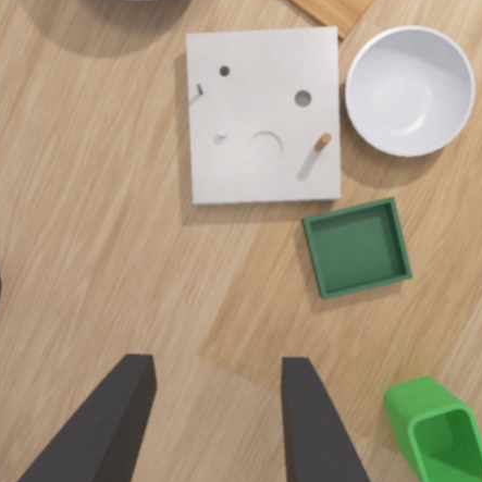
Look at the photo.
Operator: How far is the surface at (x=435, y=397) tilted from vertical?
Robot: 0°
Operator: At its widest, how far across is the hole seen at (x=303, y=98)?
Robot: 1.7 cm
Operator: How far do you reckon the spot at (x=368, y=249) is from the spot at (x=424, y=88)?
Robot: 18.0 cm
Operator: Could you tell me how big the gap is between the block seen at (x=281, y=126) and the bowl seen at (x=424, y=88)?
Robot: 0.7 cm
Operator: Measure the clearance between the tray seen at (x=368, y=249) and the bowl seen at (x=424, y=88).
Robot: 4.1 cm
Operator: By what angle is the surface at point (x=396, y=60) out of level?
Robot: 36°
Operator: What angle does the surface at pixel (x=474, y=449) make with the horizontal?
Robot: 90°
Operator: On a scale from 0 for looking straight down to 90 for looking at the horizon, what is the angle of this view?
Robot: 3°
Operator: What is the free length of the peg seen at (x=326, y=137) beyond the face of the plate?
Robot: 3.6 cm
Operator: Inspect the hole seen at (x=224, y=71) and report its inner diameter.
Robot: 1.1 cm
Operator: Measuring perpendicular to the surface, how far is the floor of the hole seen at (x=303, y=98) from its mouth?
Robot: 1.5 cm
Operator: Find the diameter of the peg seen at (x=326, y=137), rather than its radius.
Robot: 1.0 cm
